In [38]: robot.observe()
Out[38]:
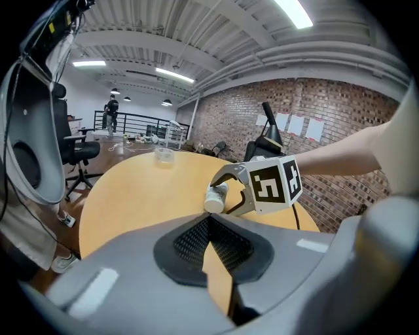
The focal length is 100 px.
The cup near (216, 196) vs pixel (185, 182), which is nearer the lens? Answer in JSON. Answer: {"value": "cup near (216, 196)"}
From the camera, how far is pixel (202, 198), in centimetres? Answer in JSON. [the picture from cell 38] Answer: {"value_cm": 33.5}
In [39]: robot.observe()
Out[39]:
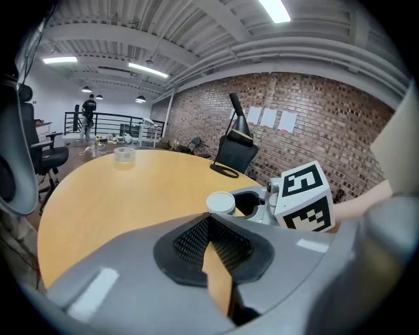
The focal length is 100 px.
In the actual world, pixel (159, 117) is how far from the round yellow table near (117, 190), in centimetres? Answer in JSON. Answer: {"value_cm": 541.7}
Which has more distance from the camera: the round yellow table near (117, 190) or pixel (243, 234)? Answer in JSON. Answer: {"value": "round yellow table near (117, 190)"}
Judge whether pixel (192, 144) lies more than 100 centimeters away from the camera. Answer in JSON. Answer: {"value": true}
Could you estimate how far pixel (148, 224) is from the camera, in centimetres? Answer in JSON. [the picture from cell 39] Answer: {"value_cm": 19.1}
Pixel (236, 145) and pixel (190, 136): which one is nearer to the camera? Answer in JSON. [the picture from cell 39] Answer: {"value": "pixel (236, 145)"}
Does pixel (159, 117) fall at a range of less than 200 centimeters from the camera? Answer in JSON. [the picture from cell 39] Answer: {"value": false}
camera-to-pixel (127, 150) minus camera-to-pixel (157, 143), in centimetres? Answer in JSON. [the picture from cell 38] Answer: {"value_cm": -143.6}
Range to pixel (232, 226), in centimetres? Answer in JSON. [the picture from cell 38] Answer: {"value_cm": 8.1}
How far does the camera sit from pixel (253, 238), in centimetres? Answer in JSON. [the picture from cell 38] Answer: {"value_cm": 6.1}
